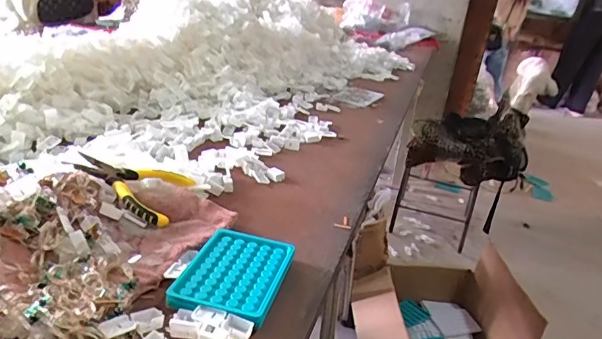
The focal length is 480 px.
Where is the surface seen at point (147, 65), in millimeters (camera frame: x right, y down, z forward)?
(-330, -222, 1024)

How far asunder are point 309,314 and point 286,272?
60mm

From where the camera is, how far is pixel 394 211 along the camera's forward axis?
2.046 meters

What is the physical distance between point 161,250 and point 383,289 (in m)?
1.040

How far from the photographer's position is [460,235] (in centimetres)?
198.5

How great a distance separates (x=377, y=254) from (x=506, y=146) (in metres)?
0.656

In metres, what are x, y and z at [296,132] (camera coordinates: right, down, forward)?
(-0.008, -0.070, 0.919)

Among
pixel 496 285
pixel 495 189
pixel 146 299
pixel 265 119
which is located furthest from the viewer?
pixel 495 189

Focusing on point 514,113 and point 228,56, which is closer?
point 228,56

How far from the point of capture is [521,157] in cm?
177.3

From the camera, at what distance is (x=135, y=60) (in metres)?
1.015

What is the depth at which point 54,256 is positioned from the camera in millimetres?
482

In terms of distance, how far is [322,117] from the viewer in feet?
3.326

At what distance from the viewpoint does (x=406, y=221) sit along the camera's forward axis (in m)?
2.037

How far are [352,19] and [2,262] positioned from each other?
70.93 inches

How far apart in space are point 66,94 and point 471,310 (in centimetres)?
127.7

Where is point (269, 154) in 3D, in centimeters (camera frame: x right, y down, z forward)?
(-5.5, -2.6, 82.4)

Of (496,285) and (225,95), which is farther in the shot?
(496,285)

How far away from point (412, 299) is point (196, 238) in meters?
1.149

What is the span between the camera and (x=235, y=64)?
3.713ft

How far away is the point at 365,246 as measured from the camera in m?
1.475

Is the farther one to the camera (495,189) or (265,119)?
(495,189)

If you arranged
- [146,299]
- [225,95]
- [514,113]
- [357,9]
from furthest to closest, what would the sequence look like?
[357,9]
[514,113]
[225,95]
[146,299]
